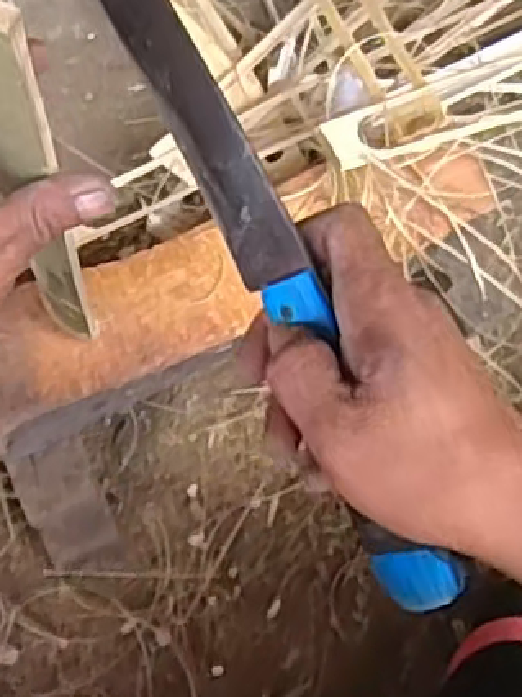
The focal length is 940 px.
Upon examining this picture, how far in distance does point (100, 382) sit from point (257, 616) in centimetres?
21.2

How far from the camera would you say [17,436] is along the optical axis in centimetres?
66.8

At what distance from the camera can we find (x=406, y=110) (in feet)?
2.48

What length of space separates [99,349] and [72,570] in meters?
0.17

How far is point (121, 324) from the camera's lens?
0.70m

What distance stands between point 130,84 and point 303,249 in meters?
0.65

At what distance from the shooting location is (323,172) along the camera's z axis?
77.7 cm

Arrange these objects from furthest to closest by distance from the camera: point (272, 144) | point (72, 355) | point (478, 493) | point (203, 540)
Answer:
1. point (272, 144)
2. point (203, 540)
3. point (72, 355)
4. point (478, 493)

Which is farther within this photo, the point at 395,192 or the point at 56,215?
the point at 395,192

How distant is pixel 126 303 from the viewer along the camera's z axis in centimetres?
71.4

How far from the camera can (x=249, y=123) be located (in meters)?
0.85

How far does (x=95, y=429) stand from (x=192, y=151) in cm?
46.4

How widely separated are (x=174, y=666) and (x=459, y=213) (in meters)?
0.41

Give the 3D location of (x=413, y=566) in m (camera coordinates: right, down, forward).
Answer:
(0.055, 0.077, 0.361)

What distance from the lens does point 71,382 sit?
26.60 inches

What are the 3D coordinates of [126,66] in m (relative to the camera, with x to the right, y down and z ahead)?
(-0.140, -0.294, 0.947)

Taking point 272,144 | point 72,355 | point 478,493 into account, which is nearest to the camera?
point 478,493

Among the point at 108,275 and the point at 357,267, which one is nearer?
the point at 357,267

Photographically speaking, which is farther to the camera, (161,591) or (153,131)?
(153,131)

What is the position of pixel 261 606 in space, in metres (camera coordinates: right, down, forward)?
(-0.001, 0.187, 0.740)

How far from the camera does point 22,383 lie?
2.178ft

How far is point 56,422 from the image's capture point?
69.3 centimetres

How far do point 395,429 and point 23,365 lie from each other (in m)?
0.42
